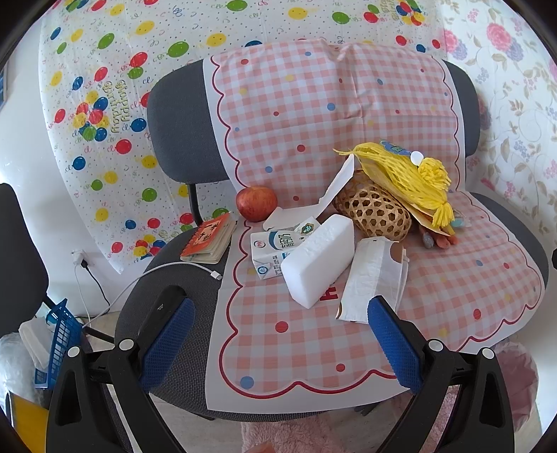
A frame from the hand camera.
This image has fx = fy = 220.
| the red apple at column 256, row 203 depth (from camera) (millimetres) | 408 |
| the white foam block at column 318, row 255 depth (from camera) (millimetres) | 221 |
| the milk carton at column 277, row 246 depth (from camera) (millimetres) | 299 |
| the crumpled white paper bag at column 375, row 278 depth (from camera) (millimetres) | 239 |
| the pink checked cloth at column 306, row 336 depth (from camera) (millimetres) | 218 |
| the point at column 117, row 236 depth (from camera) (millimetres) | 595 |
